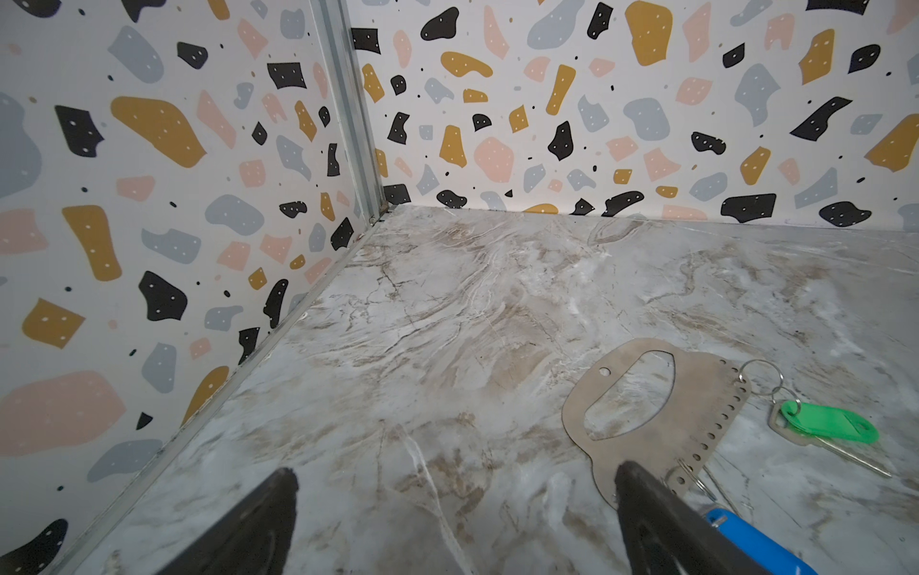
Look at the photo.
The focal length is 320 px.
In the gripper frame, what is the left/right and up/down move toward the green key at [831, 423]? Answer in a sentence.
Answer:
To center the green key at [831, 423] on the tool axis, the gripper moves 9.4in right and 2.5in down.
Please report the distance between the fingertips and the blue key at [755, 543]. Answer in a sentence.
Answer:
From the end effector fingertips to the blue key at [755, 543] it is 6.9in.
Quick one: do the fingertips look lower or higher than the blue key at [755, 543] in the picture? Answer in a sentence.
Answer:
The fingertips are higher in the picture.
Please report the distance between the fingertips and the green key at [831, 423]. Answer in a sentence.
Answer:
From the end effector fingertips to the green key at [831, 423] it is 10.3in.
